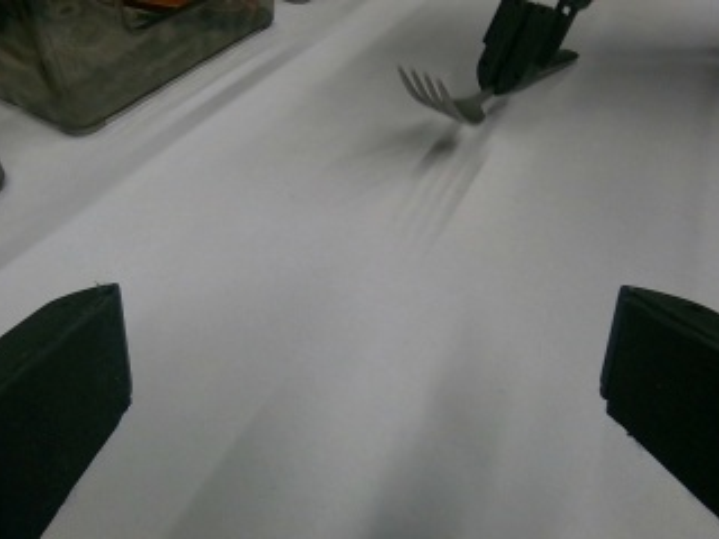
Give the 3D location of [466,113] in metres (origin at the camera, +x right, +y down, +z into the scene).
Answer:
(0.049, -0.072, 0.229)

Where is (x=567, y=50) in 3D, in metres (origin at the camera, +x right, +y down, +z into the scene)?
(0.125, -0.132, 0.303)

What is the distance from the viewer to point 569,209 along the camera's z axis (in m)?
0.21

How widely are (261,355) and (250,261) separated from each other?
0.04 meters

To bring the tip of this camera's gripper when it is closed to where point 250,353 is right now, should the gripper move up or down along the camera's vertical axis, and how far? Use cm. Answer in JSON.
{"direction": "down", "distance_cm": 1.8}

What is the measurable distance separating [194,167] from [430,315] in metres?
0.11

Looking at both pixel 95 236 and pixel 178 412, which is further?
pixel 95 236

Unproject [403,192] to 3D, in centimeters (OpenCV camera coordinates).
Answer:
(1.7, -3.1, 19.9)

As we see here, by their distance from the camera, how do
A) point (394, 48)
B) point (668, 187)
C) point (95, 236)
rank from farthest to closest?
point (394, 48), point (668, 187), point (95, 236)

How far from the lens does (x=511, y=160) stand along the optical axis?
0.734 ft

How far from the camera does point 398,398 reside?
0.458 feet

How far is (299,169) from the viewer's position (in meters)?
0.20

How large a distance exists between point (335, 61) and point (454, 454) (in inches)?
8.27

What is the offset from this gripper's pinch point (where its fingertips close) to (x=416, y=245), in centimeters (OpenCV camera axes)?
(1.9, -1.5, 6.7)

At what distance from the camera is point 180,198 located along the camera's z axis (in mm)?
178

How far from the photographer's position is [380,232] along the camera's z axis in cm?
18.2

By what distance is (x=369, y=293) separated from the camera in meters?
0.16

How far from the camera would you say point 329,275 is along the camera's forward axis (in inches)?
6.50

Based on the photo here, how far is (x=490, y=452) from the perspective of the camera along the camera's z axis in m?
0.13

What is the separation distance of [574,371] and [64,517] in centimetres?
14.5

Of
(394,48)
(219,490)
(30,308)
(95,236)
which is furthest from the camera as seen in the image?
(394,48)

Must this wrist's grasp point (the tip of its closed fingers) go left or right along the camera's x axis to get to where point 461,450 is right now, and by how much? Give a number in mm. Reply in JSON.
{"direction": "right", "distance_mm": 26}

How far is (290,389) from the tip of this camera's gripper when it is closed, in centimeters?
4.1

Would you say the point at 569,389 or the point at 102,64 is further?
the point at 102,64

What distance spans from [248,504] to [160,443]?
0.090 ft

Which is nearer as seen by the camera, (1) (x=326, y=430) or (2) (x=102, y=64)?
(1) (x=326, y=430)
